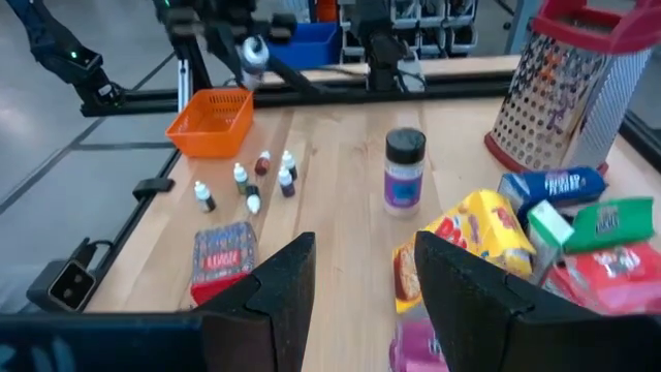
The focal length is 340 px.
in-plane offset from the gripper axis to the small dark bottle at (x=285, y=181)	left by 7.6 centimetres, down by 10.0 centimetres
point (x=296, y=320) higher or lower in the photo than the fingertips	lower
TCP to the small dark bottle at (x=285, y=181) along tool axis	34.4 centimetres
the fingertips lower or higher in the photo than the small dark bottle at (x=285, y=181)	lower
